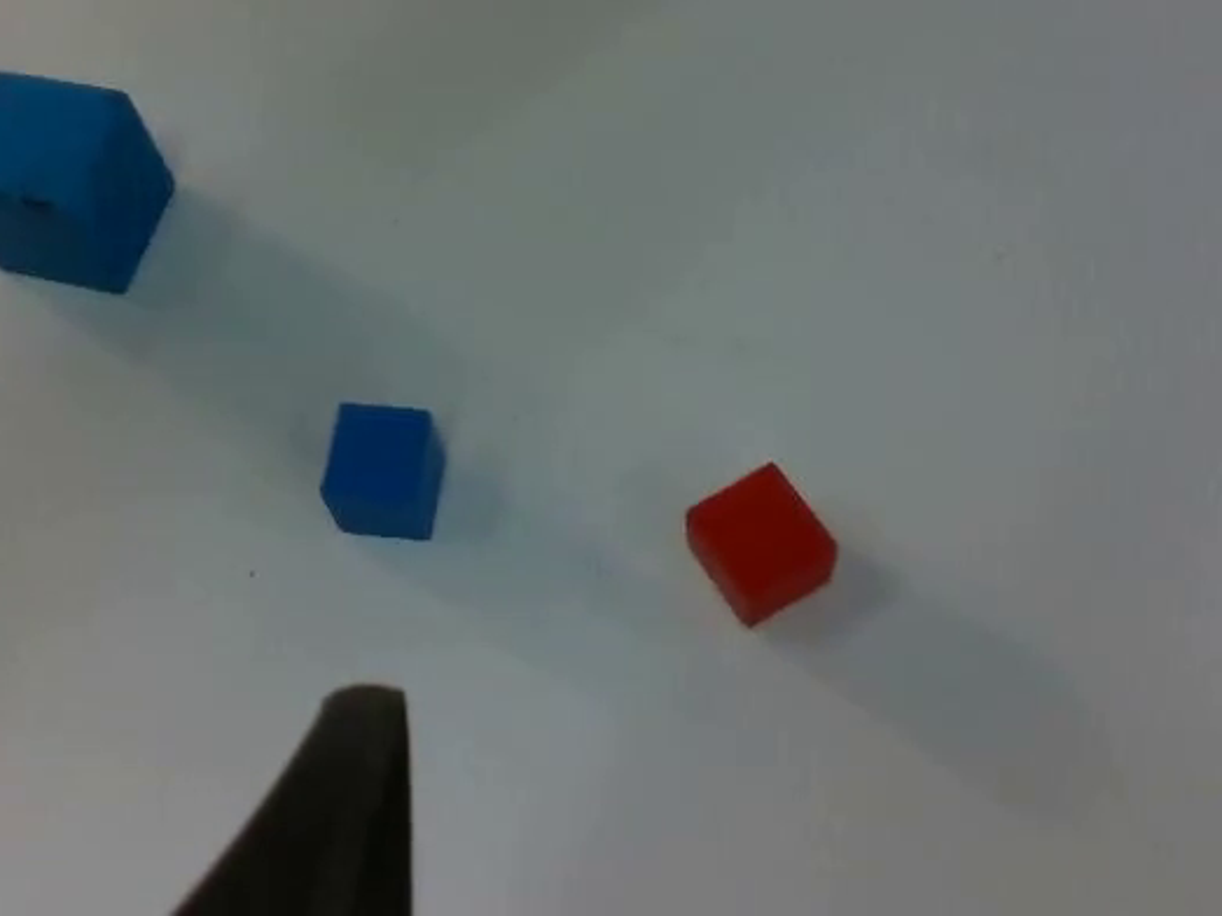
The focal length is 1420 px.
Operator: How broad is the small red block @ [767, 552]? Answer in a sentence.
Robot: I'd say 32 mm.
Operator: The small blue block @ [57, 178] and the small red block @ [767, 552]: which one is nearer to the camera? Answer in a sentence.
Robot: I'd say the small red block.
